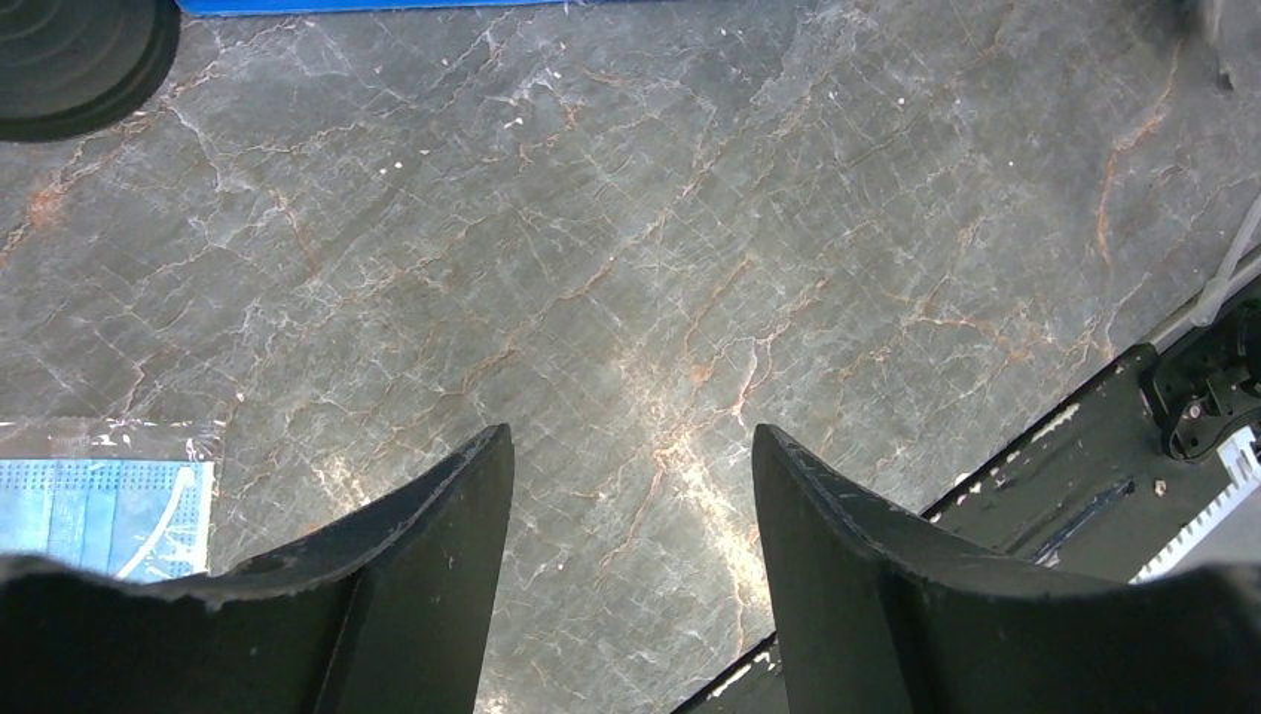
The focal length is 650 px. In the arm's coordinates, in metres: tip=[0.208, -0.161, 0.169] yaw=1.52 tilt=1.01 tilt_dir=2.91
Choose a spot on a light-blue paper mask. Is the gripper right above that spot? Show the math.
Light-blue paper mask: pixel (91, 513)
Going straight down, the gripper lands at: (544, 432)
Gap right in the picture: about -0.179 m
Gap up in the picture: about -0.030 m
Picture right, in the arm's axes = (cos(yaw), sin(yaw)) = (cos(1.52), sin(1.52)) = (0.051, 0.999)
Picture up, in the arm's axes = (-sin(yaw), cos(yaw)) = (-0.999, 0.051)
Move = gap right * picture right + gap up * picture up = -0.179 * (0.051, 0.999) + (-0.030) * (-0.999, 0.051) = (0.021, -0.180) m
Goal = tip + move = (0.208, -0.161) + (0.021, -0.180) = (0.229, -0.341) m
Distance to move = sqrt(0.021^2 + (-0.180)^2) = 0.181 m
Lined up (within 0.02 m)? 0.181 >= 0.02, so no
